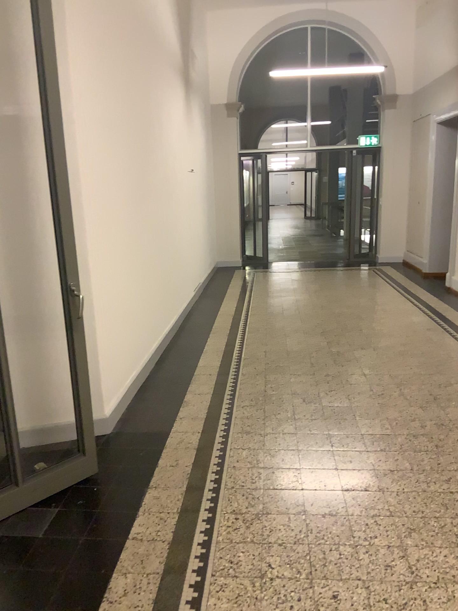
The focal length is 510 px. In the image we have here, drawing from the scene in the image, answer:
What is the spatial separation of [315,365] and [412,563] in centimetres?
232

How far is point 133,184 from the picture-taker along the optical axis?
162 inches

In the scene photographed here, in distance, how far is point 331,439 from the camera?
308cm

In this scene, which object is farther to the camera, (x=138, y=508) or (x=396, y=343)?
(x=396, y=343)

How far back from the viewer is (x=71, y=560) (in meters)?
2.12

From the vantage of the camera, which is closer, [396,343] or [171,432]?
[171,432]

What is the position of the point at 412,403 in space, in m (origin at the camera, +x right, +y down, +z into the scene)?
(1.28, 0.73, 3.52)

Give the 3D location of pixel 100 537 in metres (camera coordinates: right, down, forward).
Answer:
(-0.57, 1.06, 2.26)

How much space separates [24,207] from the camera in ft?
9.41

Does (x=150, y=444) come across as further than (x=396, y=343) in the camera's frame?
No

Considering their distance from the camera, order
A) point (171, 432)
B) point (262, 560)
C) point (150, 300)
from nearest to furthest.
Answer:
point (262, 560)
point (171, 432)
point (150, 300)

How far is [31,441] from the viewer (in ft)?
10.00

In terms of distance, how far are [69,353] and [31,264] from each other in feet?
2.15

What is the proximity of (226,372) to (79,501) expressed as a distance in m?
1.90

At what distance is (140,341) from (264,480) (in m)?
1.96

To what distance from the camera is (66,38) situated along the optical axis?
2727 mm

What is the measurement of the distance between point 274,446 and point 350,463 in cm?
46

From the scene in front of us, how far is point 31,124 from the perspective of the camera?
281 cm

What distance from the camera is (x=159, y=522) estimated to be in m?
2.35

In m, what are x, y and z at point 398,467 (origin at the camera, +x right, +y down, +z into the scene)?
(0.92, 0.92, 2.74)

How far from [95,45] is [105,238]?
122cm

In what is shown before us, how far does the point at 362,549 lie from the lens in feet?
7.03

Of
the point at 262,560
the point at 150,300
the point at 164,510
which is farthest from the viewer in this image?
the point at 150,300
